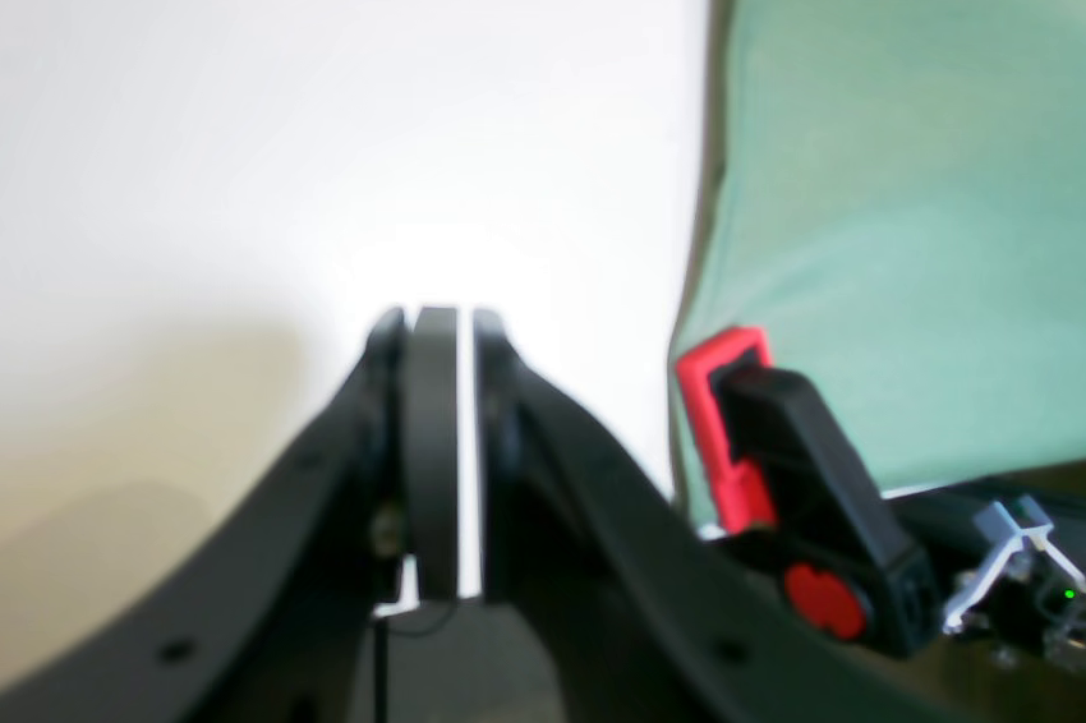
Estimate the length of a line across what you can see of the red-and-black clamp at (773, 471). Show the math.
Physical size ≈ 10.2 cm
Opposite edges: (692, 351), (897, 655)
Size in pixels = √((897 - 692)² + (655 - 351)²) = 367 px
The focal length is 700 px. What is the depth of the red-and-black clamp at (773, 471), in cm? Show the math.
Depth = focal length · physical size / size in pixels = 700 · 10.2 / 367 = 19.5 cm
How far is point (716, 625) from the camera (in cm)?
6.0
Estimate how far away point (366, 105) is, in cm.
18.0
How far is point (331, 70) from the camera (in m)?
0.175
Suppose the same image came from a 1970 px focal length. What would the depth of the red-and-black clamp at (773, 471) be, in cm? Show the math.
Depth = focal length · physical size / size in pixels = 1970 · 10.2 / 367 = 54.8 cm
